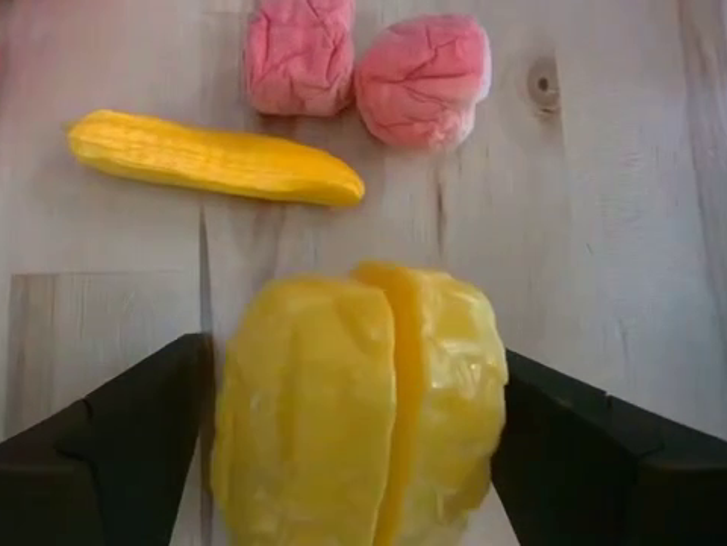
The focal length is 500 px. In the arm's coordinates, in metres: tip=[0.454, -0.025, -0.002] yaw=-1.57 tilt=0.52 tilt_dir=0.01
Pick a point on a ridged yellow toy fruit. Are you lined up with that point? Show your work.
Ridged yellow toy fruit: at (361, 410)
Spot straight below the gripper: (342, 355)
Gap right in the image: about -0.001 m
Gap up in the image: about -0.008 m
Image right, in the arm's axes = (cos(yaw), sin(yaw)) = (cos(-1.57), sin(-1.57)) = (0.001, -1.000)
Image up, in the arm's axes = (-sin(yaw), cos(yaw)) = (1.000, 0.001)
Move = gap right * image right + gap up * image up = -0.001 * (0.001, -1.000) + (-0.008) * (1.000, 0.001) = (-0.008, 0.001) m
New position = tip + move = (0.454, -0.025) + (-0.008, 0.001) = (0.446, -0.024) m
Distance to move = sqrt((-0.008)^2 + 0.001^2) = 0.008 m
Lined up (within 0.02 m)? 0.008 < 0.02, so yes
